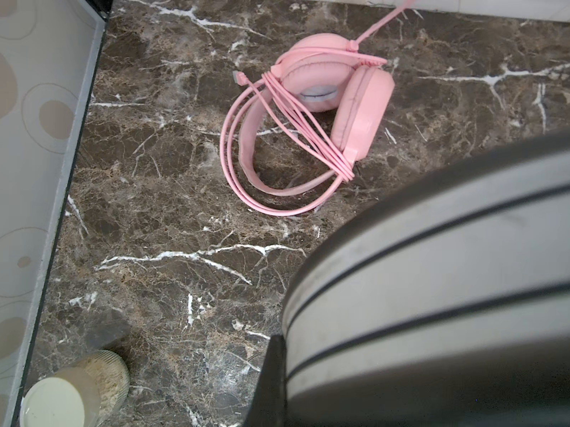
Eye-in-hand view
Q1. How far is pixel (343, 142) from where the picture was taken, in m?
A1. 0.273 m.

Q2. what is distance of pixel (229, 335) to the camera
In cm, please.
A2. 33.5 cm.

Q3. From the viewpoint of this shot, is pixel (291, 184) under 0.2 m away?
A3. Nope.

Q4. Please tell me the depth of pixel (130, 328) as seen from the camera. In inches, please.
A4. 13.8 in.

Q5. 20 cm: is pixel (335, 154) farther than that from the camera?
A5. Yep.

